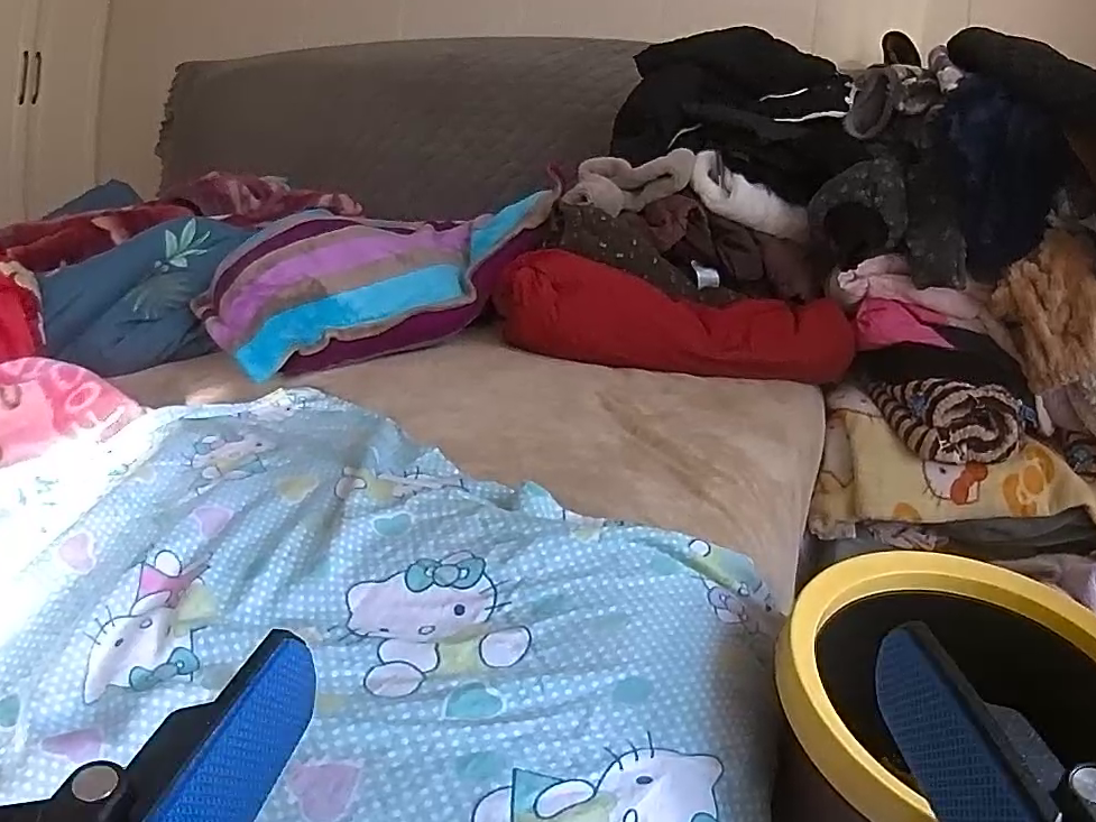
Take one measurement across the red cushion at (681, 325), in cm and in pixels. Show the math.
Physical size ~ 53.8 cm
Edges: (495, 292), (854, 357)
Apparent size = sqrt((854 - 495)**2 + (357 - 292)**2) = 365 px
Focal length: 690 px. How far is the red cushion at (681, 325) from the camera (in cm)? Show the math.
Distance = focal length * physical size / apparent size = 690 * 53.8 / 365 = 101.7 cm
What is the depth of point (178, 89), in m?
1.810
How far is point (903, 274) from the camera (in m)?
0.913
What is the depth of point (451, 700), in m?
0.321
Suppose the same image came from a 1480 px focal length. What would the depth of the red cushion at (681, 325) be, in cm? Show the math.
Distance = focal length * physical size / apparent size = 1480 * 53.8 / 365 = 218.1 cm
